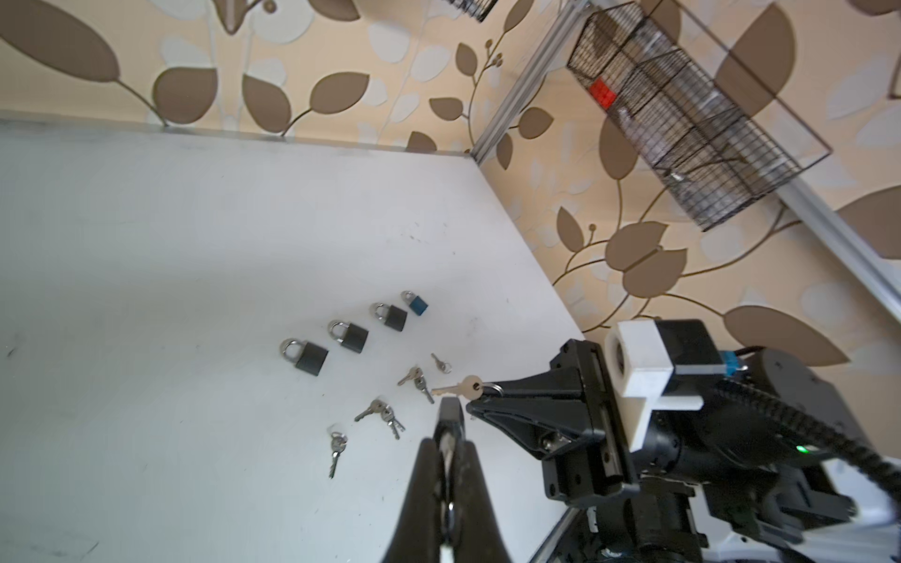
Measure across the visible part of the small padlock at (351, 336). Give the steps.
Real size ≈ 5.5 cm
Opposite edges: (328, 326), (365, 342)
Apparent size = √((365 − 328)² + (342 − 326)²) = 40 px
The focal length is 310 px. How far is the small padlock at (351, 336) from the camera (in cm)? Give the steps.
Distance = focal length × real size ÷ apparent size = 310 × 5.5 ÷ 40 = 42.6 cm
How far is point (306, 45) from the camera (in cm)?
48.1
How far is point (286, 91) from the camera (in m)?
0.520
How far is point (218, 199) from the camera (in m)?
0.440
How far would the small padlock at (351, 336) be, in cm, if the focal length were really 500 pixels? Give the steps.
Distance = focal length × real size ÷ apparent size = 500 × 5.5 ÷ 40 = 68.8 cm
